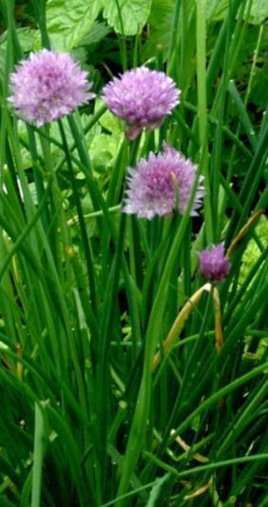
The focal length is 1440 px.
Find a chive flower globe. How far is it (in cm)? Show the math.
Pixel: (47, 87)
Opposite edges: (9, 99), (86, 75)
Size in pixels = √((86 − 9)² + (99 − 75)²) = 81 px
Physical size ≈ 3.2 cm
Distance from the camera = focal length × physical size / size in pixels = 1440 × 3.2 / 81 = 56.9 cm
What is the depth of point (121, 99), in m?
0.550
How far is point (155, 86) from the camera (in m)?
0.558
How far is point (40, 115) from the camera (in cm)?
56.5
